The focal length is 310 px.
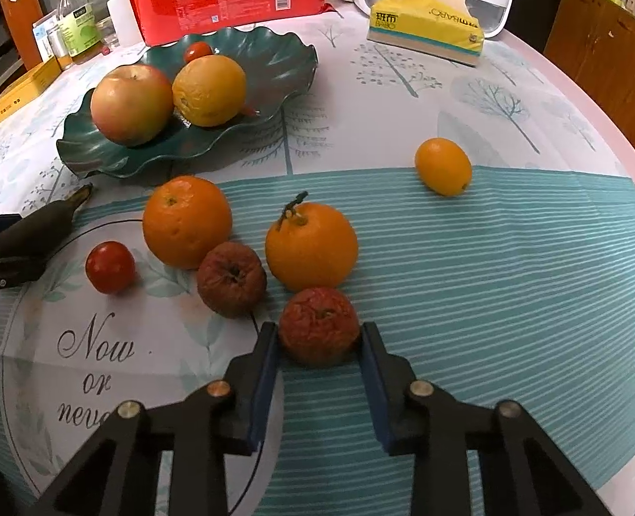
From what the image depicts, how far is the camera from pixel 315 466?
0.335 ft

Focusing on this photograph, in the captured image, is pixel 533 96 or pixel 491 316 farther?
pixel 533 96

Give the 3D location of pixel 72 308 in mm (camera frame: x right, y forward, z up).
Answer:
(-144, 133, -30)

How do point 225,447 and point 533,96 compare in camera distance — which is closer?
point 225,447

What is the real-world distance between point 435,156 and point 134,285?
0.585 ft

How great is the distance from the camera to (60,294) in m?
0.136

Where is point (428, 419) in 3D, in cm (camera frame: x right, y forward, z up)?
(2.7, 6.4, -4.0)

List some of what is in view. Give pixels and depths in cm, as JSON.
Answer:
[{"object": "yellow tissue box", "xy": [426, 24], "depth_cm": 24.6}, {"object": "kumquat", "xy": [443, 166], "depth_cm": 15.0}, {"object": "cherry tomato", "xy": [110, 266], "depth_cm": 12.4}, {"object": "shrivelled red fruit", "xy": [319, 327], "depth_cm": 10.5}]

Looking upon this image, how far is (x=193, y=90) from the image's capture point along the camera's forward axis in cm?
16.3

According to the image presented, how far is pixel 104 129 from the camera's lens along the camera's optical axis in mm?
157

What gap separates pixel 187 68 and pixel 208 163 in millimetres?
72

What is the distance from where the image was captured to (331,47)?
278 millimetres

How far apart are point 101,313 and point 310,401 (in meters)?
0.119

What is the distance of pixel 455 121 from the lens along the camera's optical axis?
0.682ft

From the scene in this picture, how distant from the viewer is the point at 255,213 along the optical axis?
0.162 metres

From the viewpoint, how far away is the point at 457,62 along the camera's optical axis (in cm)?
27.2

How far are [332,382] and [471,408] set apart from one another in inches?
2.48

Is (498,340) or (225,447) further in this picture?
(498,340)
